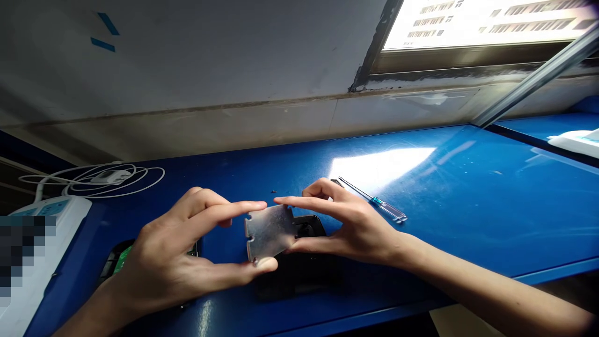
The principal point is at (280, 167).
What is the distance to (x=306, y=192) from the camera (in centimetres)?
18.0

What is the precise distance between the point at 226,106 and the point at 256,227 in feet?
1.138

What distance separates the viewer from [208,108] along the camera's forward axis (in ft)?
1.106

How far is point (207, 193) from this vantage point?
120 mm

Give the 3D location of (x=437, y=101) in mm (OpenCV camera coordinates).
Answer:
(643, -357, 604)

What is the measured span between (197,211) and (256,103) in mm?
334

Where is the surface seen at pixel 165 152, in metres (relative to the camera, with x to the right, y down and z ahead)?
(-0.321, -0.054, 0.414)

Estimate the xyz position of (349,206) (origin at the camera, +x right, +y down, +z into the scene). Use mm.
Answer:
(69, 52, 147)

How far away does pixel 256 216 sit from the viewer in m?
0.127

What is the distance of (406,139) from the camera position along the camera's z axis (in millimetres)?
404

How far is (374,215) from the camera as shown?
146mm

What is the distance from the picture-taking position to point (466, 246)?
202 millimetres

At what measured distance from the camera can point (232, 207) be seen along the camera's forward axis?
0.116m

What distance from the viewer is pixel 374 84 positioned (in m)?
0.356
